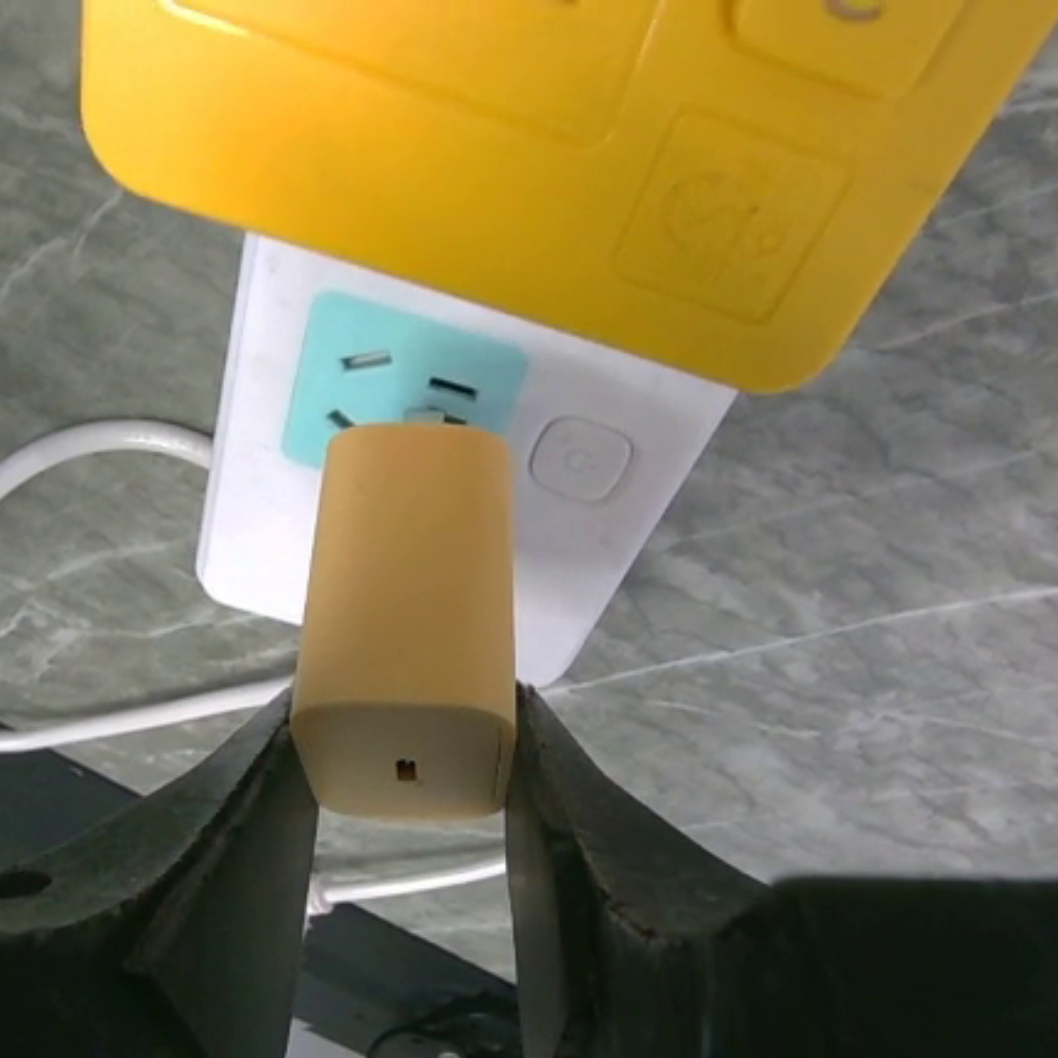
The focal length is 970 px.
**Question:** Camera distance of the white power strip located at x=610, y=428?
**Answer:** It's about 15.4 cm away.

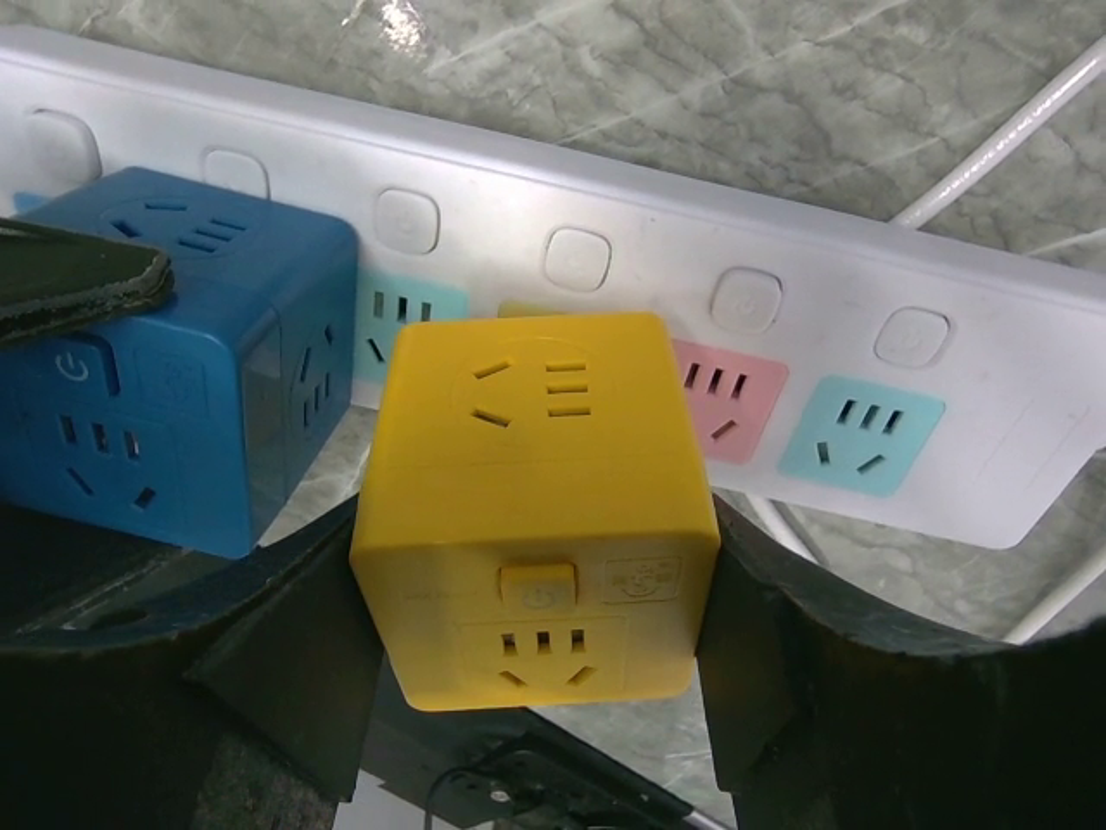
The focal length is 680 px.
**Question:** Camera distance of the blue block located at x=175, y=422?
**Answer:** It's about 12.7 cm away.

